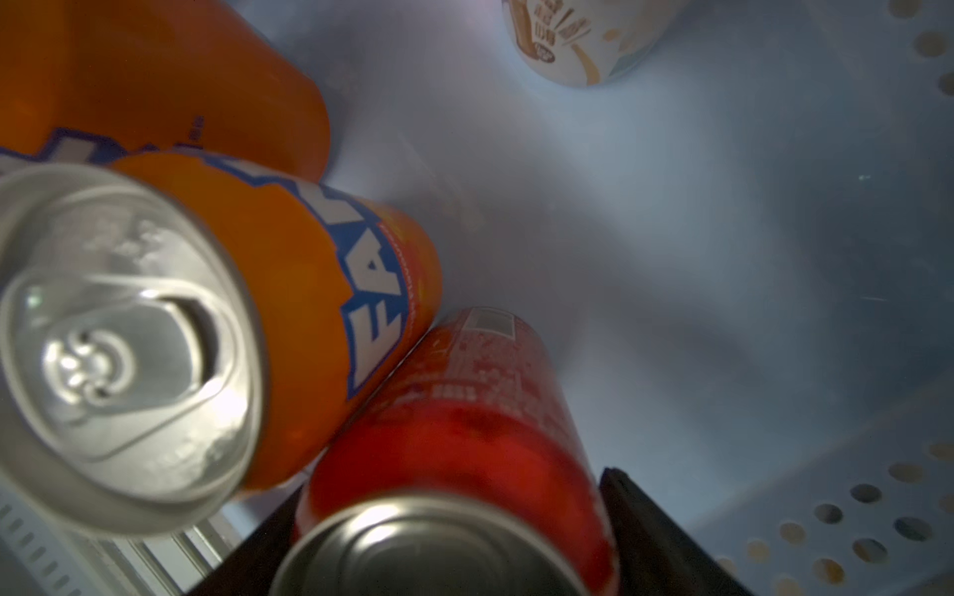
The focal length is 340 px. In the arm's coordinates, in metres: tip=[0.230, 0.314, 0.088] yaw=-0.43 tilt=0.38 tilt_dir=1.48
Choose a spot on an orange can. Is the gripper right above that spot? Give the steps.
Orange can: at (124, 75)
Going straight down, the gripper lands at: (491, 392)
Error right in the picture ≈ -0.072 m
Error up in the picture ≈ 0.096 m
Picture right, in the arm's axes = (cos(yaw), sin(yaw)) = (cos(-0.43), sin(-0.43)) = (0.909, -0.417)
Picture up, in the arm's axes = (-sin(yaw), cos(yaw)) = (0.417, 0.909)
Move = error right × picture right + error up × picture up = -0.072 × (0.909, -0.417) + 0.096 × (0.417, 0.909) = (-0.025, 0.117) m
Target = tip + move = (0.230, 0.314) + (-0.025, 0.117) = (0.205, 0.431) m
Distance to move = √((-0.025)² + 0.117²) = 0.120 m
Lined up (within 0.02 m)? 0.120 ≥ 0.02, so no
